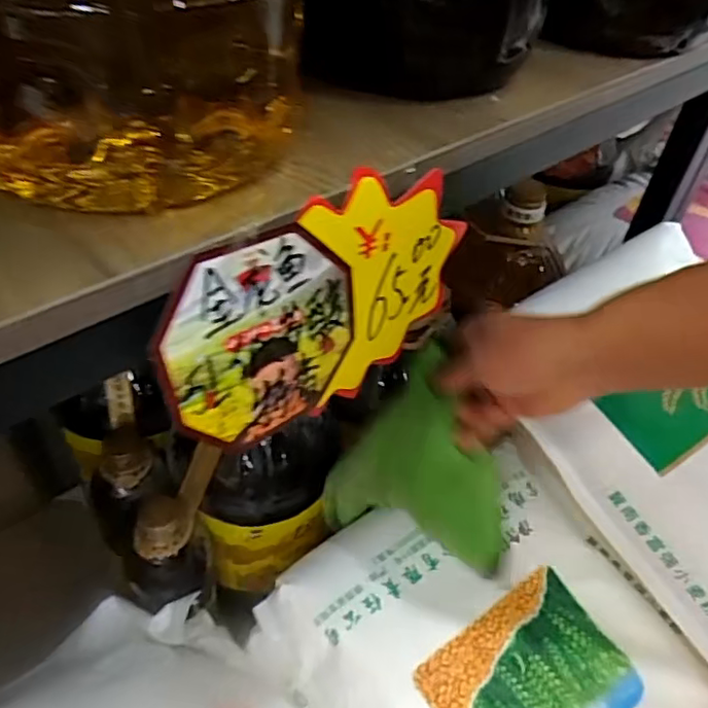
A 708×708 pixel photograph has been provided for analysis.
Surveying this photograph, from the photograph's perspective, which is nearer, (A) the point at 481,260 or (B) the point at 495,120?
(B) the point at 495,120

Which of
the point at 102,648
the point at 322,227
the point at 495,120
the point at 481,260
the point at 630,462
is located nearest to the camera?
the point at 322,227

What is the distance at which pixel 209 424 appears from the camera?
0.261 m

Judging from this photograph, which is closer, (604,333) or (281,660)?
(604,333)

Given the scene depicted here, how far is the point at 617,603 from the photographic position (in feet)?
1.673

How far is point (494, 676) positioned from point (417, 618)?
6.8 centimetres

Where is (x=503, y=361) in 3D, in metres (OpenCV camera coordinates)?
(0.092, 0.005, 0.381)

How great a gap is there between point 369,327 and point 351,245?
0.158 feet

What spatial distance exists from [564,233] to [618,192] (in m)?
0.103

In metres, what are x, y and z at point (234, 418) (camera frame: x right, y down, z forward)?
(-0.052, 0.028, 0.269)

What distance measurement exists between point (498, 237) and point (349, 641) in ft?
1.414

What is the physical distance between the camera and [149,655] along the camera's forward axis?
1.607ft

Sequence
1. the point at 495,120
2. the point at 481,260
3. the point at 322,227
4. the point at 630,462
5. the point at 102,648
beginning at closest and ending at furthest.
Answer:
the point at 322,227, the point at 495,120, the point at 630,462, the point at 102,648, the point at 481,260

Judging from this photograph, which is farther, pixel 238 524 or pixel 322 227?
pixel 238 524

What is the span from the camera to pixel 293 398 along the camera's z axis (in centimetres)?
29.2

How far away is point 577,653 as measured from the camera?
0.478 metres

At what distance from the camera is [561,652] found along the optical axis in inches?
18.73

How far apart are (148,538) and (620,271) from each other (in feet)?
1.477

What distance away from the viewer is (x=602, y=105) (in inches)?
15.22

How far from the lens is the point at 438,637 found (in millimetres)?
463

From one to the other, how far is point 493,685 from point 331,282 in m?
0.341

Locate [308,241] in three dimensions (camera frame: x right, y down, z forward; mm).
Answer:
(-20, -48, 265)

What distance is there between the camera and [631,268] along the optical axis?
0.542 m
